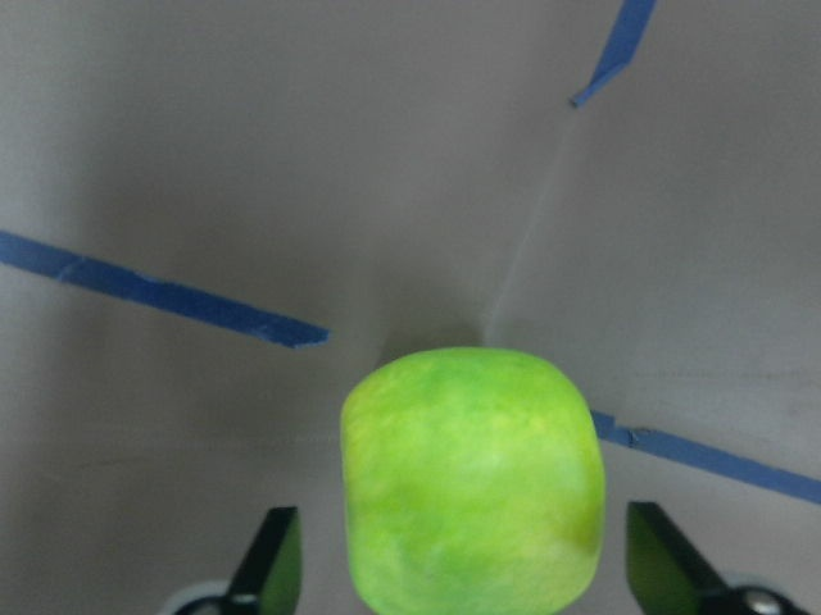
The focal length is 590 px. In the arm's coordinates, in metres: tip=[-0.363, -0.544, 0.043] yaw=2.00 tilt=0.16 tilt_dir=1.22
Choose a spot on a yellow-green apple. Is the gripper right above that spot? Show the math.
Yellow-green apple: at (472, 500)
Spot straight below the gripper: (460, 522)
Error right in the image ≈ 0.001 m
Error up in the image ≈ 0.014 m
Image right, in the arm's axes = (cos(yaw), sin(yaw)) = (cos(2.00), sin(2.00)) = (-0.416, 0.909)
Image up, in the arm's axes = (-sin(yaw), cos(yaw)) = (-0.909, -0.416)
Move = error right * image right + error up * image up = 0.001 * (-0.416, 0.909) + 0.014 * (-0.909, -0.416) = (-0.013, -0.005) m
New position = tip + move = (-0.363, -0.544) + (-0.013, -0.005) = (-0.376, -0.549) m
Distance to move = sqrt((-0.013)^2 + (-0.005)^2) = 0.014 m
Lined up (within 0.02 m)? 0.014 < 0.02, so yes
